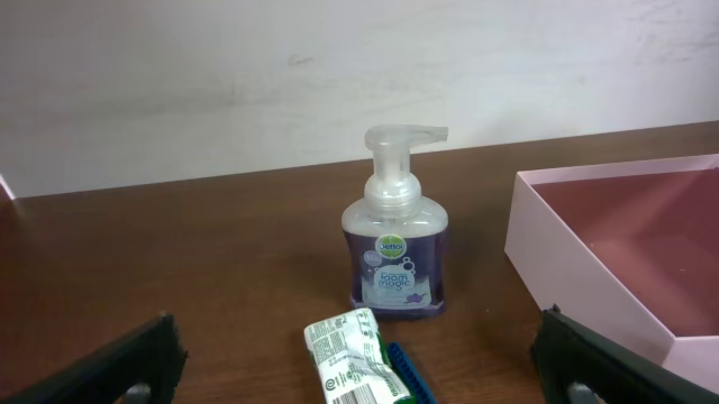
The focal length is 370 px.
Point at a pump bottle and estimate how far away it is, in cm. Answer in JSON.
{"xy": [396, 219], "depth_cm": 26.5}
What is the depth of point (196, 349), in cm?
30.6
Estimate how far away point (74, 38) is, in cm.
51.1
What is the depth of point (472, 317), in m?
0.311
